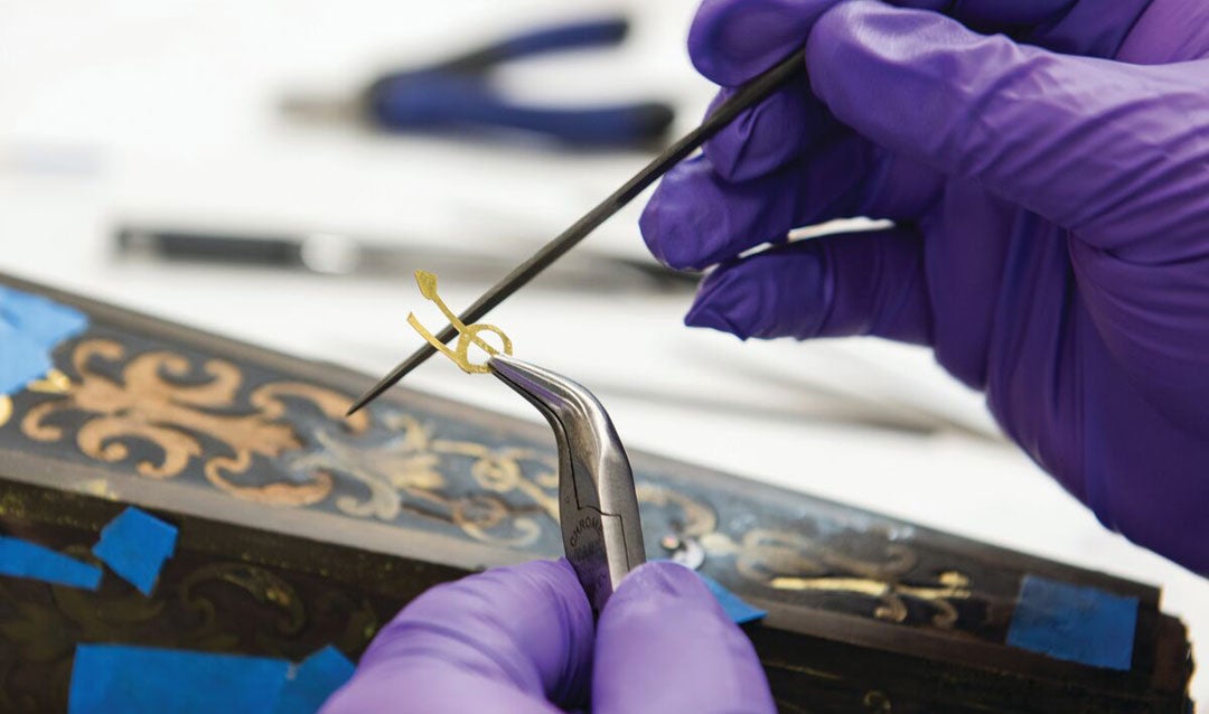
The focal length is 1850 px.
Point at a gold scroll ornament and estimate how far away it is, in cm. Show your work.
Pixel: (461, 328)
Edges: (416, 282), (489, 367)
Size in pixels = √((489 - 416)² + (367 - 282)²) = 112 px
Physical size ≈ 1.8 cm
Depth = focal length × physical size / size in pixels = 1850 × 1.8 / 112 = 29.7 cm
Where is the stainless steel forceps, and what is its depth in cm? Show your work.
Pixel: (584, 477)
Edges: (543, 368), (620, 581)
Size in pixels = √((620 - 543)² + (581 - 368)²) = 226 px
Physical size ≈ 3.4 cm
Depth = focal length × physical size / size in pixels = 1850 × 3.4 / 226 = 27.8 cm
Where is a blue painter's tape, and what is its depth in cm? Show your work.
Pixel: (1074, 623)
Edges: (1015, 609), (1133, 637)
Size in pixels = √((1133 - 1015)² + (637 - 609)²) = 121 px
Physical size ≈ 2.0 cm
Depth = focal length × physical size / size in pixels = 1850 × 2.0 / 121 = 30.6 cm
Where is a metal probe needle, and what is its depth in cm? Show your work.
Pixel: (599, 214)
Edges: (348, 413), (798, 55)
Size in pixels = √((798 - 348)² + (413 - 55)²) = 575 px
Physical size ≈ 8.9 cm
Depth = focal length × physical size / size in pixels = 1850 × 8.9 / 575 = 28.6 cm
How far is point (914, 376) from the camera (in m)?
0.452
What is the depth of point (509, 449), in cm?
33.6
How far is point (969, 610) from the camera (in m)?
0.314
